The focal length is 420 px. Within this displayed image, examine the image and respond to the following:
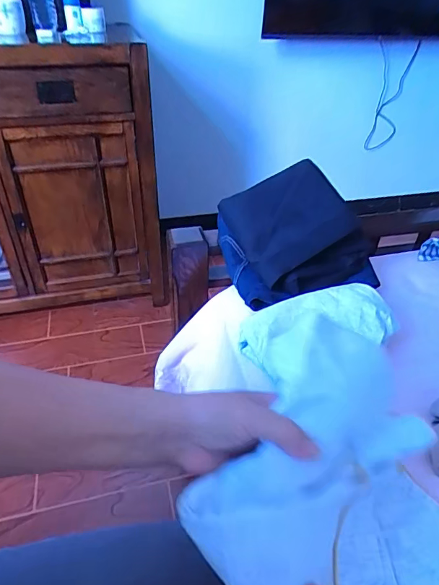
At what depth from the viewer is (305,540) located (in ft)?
1.066

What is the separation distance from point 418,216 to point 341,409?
0.657 m

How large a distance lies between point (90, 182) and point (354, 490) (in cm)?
120.3

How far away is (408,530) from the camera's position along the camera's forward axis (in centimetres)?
39.5

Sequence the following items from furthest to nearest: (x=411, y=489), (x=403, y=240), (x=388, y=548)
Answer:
(x=403, y=240) > (x=411, y=489) > (x=388, y=548)

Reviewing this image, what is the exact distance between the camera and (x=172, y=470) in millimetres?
1053

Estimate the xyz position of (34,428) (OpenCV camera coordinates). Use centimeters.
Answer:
(-13.7, 10.0, 31.0)

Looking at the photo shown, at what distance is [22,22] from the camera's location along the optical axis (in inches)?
50.38

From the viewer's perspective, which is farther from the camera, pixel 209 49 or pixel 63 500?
pixel 209 49

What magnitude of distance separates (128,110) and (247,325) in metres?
0.848

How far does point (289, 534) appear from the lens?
30.8 centimetres

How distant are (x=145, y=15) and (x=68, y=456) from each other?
5.219 ft

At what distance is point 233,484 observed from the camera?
0.301 meters

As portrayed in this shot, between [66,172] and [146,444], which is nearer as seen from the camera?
[146,444]

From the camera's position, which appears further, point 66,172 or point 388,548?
point 66,172

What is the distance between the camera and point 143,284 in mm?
1529

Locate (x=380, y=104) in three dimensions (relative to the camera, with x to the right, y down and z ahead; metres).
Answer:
(0.647, -0.757, 1.690)

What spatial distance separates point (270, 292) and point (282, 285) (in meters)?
0.022

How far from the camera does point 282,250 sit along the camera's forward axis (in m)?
0.654

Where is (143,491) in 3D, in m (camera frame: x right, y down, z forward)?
(-0.187, 0.489, 1.032)

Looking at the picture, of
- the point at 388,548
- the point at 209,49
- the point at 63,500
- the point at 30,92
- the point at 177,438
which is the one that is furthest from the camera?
the point at 209,49

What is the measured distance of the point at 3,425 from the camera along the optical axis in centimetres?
30.4

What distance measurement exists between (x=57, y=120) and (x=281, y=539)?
47.53 inches
